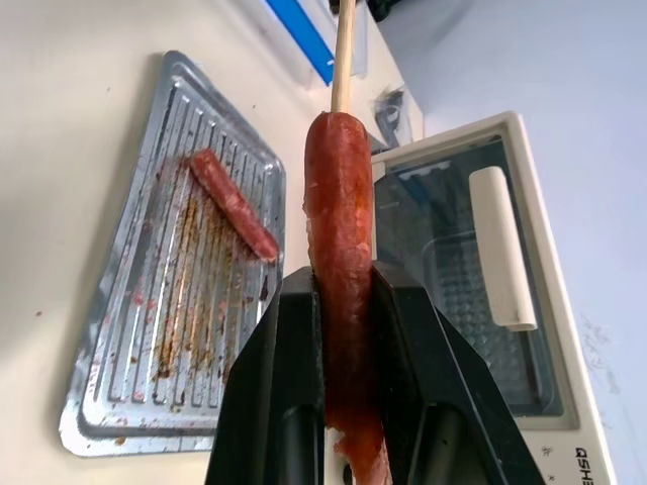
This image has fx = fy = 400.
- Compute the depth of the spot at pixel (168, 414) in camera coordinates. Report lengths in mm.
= 205
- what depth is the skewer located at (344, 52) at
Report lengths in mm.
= 110
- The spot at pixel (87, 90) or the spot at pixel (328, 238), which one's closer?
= spot at pixel (328, 238)
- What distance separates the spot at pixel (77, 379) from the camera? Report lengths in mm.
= 174
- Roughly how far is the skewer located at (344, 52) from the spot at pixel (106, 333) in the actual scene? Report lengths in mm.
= 162
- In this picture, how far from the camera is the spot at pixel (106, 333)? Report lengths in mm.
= 187
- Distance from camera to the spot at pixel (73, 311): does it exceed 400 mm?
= no
